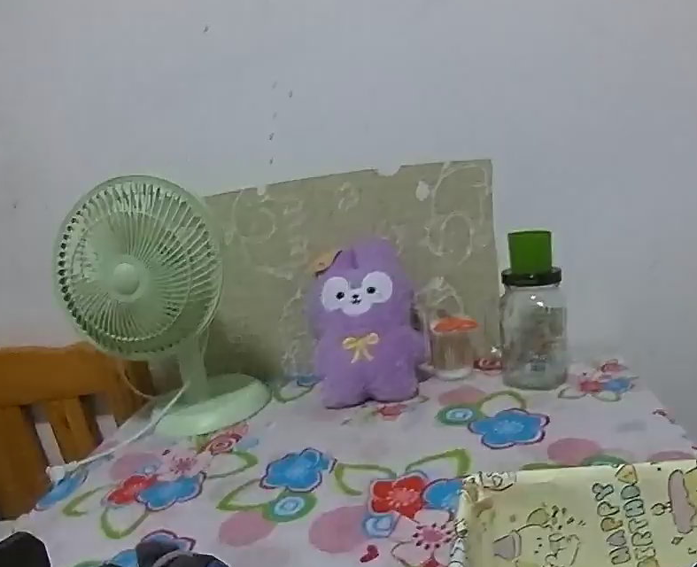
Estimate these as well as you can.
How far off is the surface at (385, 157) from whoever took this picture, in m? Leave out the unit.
0.750
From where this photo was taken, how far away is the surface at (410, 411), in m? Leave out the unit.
0.618
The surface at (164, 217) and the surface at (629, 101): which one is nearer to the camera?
surface at (164, 217)
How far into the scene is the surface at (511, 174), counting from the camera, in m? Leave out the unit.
0.724
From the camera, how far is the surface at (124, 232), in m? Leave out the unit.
0.583
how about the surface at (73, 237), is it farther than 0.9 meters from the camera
No.
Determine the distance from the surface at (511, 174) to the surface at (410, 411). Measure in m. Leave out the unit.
0.355
